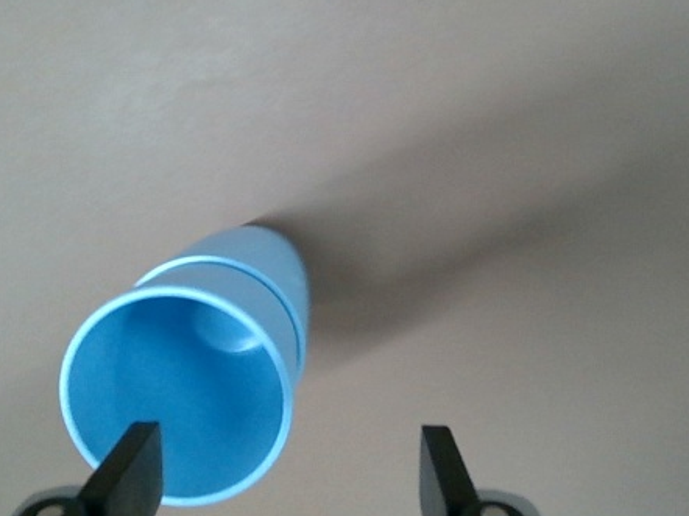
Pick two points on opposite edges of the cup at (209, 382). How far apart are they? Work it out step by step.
Real span ~ 7.5 cm
Endpoints: (139, 283), (270, 467)
Span in the image = sqrt((270 - 139)**2 + (467 - 283)**2) = 226 px
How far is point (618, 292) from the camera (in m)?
0.342
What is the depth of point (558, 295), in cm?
34.5
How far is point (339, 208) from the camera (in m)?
0.340
